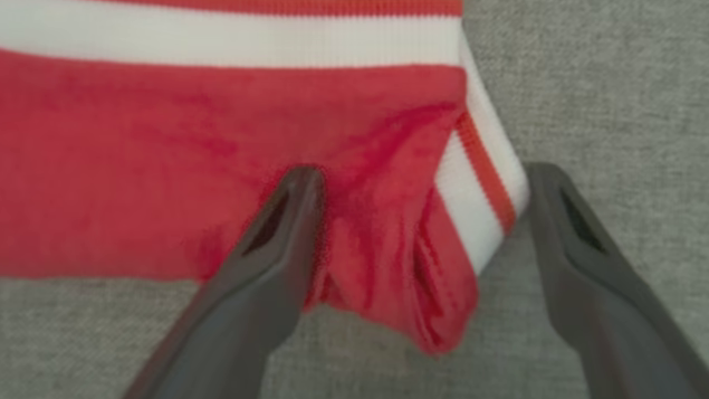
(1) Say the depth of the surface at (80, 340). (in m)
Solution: 0.104 meters
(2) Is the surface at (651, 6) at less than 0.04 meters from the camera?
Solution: no
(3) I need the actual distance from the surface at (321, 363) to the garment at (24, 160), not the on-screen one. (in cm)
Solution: 6.4 centimeters
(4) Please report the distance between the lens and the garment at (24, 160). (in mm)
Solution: 102 millimeters
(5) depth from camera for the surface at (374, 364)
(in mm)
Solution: 100 millimeters
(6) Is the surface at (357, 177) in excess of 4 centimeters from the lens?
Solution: yes
